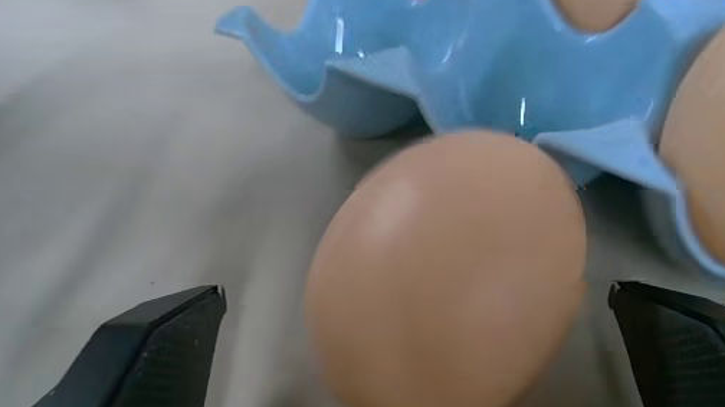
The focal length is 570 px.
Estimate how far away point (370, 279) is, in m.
0.076
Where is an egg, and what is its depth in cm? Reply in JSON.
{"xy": [446, 286], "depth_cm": 7.6}
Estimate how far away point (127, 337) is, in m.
0.070
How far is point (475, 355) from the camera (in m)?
0.081
